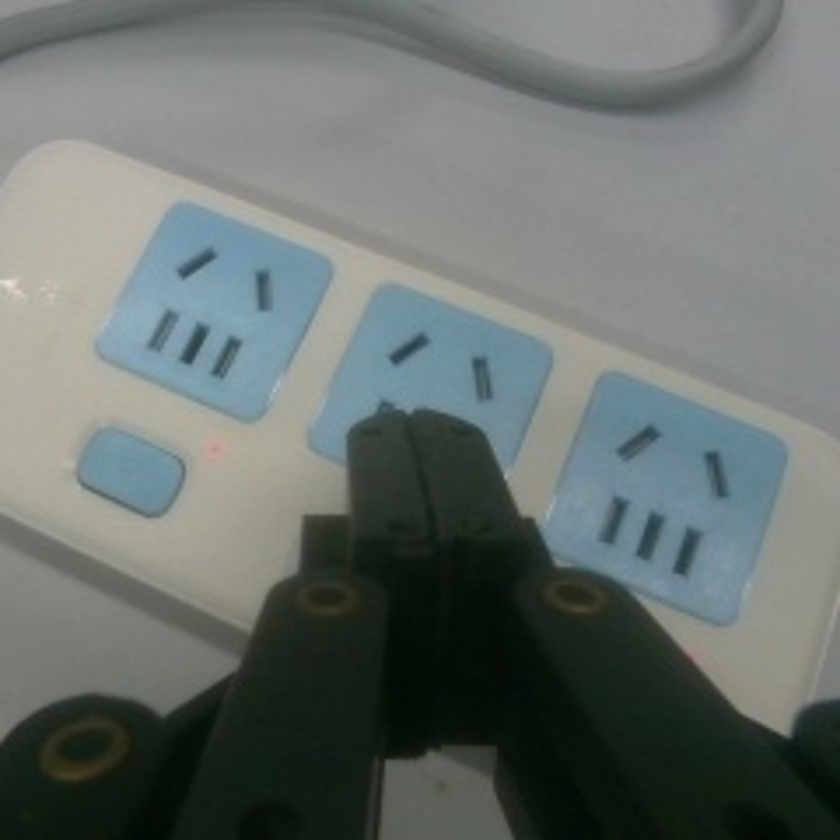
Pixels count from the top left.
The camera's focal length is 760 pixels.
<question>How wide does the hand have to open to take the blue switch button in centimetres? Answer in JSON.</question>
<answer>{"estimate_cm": 1.1}</answer>
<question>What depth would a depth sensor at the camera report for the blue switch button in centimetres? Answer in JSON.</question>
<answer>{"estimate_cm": 12.9}</answer>
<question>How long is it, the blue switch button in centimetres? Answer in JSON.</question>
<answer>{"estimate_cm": 1.7}</answer>
